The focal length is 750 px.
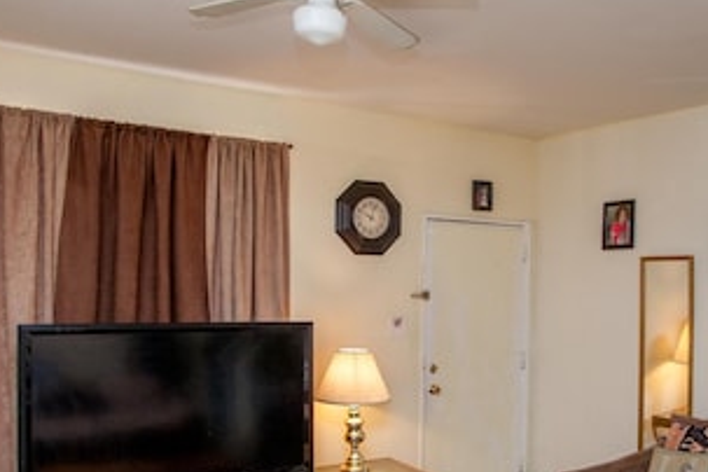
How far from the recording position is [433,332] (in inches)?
186

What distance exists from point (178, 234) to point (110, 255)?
1.04 feet

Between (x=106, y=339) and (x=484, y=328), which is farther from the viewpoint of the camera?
(x=484, y=328)

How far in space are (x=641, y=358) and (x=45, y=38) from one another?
3444 millimetres

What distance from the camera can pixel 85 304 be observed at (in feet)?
12.0

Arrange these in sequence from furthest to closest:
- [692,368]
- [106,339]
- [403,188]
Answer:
[403,188] > [692,368] > [106,339]

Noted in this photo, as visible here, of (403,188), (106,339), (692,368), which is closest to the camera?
(106,339)

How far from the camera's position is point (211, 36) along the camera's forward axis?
3.34 m

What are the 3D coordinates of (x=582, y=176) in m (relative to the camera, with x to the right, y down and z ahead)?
(1.52, -0.39, 4.81)

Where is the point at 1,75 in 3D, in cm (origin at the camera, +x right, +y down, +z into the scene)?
(-151, -68, 371)

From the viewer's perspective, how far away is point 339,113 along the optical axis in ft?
14.7

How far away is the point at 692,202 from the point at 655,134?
0.51 m

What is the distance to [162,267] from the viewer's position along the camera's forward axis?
3.82 metres

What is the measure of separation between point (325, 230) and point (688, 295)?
2096mm

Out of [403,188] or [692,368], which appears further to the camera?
[403,188]

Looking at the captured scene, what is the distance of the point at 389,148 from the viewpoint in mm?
4637

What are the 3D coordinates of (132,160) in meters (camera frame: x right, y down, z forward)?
(-1.01, -0.34, 3.83)

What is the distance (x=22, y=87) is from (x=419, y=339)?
2457 mm

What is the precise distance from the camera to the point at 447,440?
15.6ft

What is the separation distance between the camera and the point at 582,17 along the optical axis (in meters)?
2.79

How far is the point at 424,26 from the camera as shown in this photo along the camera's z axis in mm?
3015

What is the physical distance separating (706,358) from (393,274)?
1906mm
